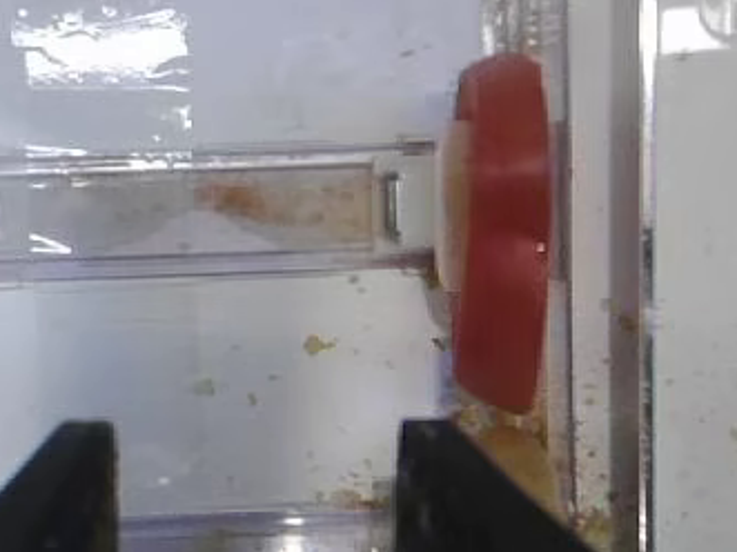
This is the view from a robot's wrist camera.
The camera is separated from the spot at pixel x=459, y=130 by 24.4 cm.
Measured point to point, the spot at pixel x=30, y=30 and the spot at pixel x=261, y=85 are 6.5 cm apart.
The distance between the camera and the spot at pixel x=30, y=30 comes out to 28.7 cm.
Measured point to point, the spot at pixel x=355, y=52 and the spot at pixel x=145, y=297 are 8.8 cm apart.
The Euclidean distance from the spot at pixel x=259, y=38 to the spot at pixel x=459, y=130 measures 7.8 cm.
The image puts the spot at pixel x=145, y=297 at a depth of 29.7 cm.
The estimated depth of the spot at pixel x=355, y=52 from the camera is 29.7 cm.
